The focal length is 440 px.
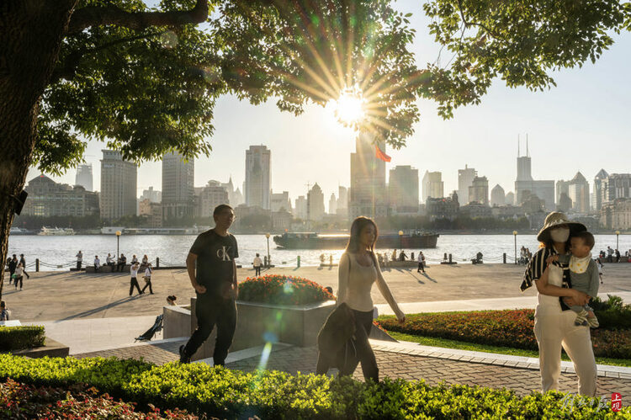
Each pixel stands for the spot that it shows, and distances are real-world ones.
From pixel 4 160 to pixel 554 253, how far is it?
490 centimetres

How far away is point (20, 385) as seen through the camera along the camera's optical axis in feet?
13.0

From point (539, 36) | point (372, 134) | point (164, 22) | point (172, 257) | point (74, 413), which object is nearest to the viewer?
point (74, 413)

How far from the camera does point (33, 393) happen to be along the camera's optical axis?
3.63 metres

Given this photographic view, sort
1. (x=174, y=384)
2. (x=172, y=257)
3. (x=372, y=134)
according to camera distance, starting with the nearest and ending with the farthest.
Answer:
(x=174, y=384) < (x=372, y=134) < (x=172, y=257)

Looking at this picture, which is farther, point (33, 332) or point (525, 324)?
point (525, 324)

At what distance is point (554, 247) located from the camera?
4188mm

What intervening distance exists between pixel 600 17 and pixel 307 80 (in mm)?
4188

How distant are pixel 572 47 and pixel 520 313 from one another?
6.39m

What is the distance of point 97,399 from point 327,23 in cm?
552

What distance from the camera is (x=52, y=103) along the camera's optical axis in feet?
26.7

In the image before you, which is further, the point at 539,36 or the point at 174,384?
the point at 539,36

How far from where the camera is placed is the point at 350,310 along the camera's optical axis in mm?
4395

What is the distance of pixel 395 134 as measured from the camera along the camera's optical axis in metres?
7.56

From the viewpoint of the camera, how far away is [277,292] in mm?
8000

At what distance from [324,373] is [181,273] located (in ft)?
91.1

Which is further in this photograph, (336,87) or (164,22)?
(336,87)

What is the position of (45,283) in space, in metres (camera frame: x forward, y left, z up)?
(24.77, 15.13, -4.09)

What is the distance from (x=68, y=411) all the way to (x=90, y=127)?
257 inches

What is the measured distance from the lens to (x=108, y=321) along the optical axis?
13.2 metres

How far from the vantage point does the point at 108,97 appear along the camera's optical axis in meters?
7.96

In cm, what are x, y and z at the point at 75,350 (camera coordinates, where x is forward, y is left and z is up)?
(851, 462, -270)

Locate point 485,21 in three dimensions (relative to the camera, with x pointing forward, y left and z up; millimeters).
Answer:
(7793, -2984, 3317)
